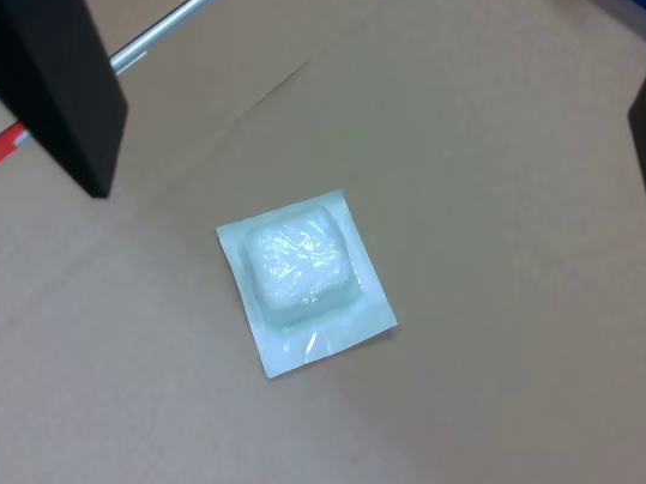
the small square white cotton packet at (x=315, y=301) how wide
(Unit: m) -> 0.071 m
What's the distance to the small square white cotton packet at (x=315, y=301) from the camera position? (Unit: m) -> 0.377 m
